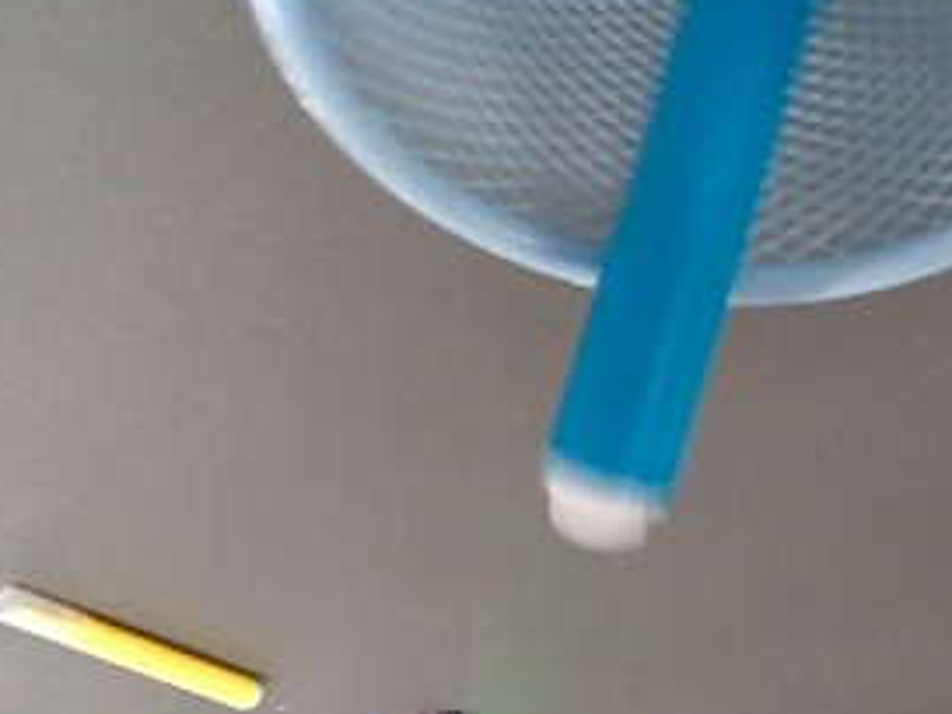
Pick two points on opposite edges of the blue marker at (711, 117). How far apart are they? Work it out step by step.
Actual size ≈ 1.3 cm
Opposite edges: (657, 101), (778, 138)
Apparent size = √((778 - 657)² + (138 - 101)²) = 127 px
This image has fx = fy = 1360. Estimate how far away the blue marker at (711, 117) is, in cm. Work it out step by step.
Depth = focal length × actual size / apparent size = 1360 × 1.3 / 127 = 13.9 cm
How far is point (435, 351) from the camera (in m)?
0.370
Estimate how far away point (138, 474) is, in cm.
45.4
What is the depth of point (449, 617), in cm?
55.6
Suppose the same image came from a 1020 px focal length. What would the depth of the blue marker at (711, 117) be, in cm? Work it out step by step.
Depth = focal length × actual size / apparent size = 1020 × 1.3 / 127 = 10.4 cm
